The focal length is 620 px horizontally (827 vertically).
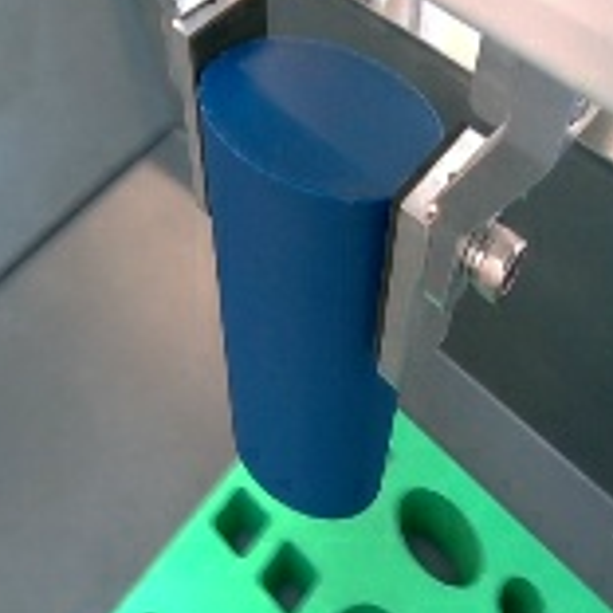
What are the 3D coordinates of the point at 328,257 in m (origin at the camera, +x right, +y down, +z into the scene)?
(0.004, -0.007, 0.127)

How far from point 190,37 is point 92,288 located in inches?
15.48

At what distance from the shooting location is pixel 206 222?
1.762 ft

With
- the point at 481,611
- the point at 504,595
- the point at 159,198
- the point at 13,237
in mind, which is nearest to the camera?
the point at 481,611

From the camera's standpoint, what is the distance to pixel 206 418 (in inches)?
17.41

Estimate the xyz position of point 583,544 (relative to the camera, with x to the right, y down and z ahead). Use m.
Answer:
(0.184, 0.118, 0.403)

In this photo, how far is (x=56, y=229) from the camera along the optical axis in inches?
20.83

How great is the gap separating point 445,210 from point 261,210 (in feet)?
0.119

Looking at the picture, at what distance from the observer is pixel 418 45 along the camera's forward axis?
0.379 metres

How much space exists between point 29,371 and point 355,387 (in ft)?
1.248

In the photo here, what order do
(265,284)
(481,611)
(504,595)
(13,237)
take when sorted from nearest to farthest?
(265,284) → (481,611) → (504,595) → (13,237)

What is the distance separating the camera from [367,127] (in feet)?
0.433

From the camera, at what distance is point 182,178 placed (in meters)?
0.561

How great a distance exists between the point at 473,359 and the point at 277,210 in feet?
1.181

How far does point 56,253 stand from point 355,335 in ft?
1.434

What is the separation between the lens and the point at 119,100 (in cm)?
56.0

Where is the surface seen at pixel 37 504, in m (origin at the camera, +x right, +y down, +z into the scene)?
(-0.185, 0.102, 0.406)

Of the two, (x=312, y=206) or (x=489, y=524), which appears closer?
(x=312, y=206)

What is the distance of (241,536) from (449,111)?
23.7 centimetres

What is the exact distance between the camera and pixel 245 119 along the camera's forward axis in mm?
129

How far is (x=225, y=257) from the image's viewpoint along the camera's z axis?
14.2 centimetres

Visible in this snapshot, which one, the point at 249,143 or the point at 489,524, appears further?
the point at 489,524

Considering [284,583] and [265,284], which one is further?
[284,583]
